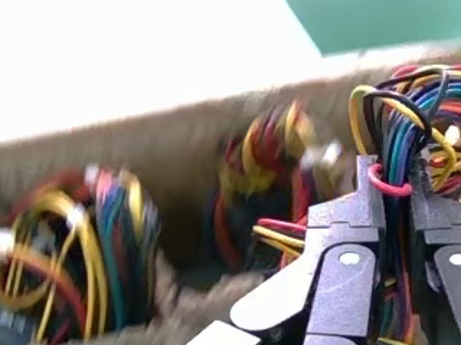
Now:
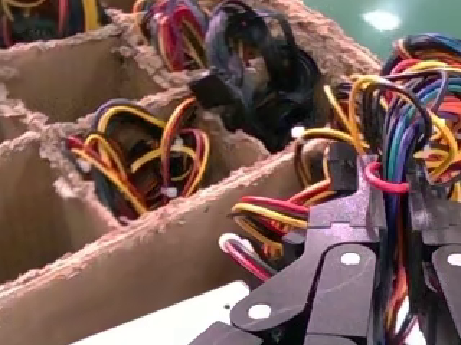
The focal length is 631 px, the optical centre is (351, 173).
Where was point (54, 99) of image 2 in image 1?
out of view
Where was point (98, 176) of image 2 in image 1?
out of view
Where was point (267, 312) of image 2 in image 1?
on the gripper
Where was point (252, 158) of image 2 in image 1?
out of view
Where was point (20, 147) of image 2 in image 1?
out of view
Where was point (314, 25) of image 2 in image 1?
out of view
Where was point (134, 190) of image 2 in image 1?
out of view
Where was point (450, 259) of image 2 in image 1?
on the gripper
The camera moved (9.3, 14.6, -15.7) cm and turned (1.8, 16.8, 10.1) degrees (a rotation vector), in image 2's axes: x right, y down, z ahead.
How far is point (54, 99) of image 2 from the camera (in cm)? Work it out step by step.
Match in image 1: out of view, so can't triangulate
Estimated depth ≈ 40.6 cm
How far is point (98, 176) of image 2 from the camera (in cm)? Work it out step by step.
Match in image 1: out of view, so can't triangulate
Estimated depth ≈ 32.7 cm
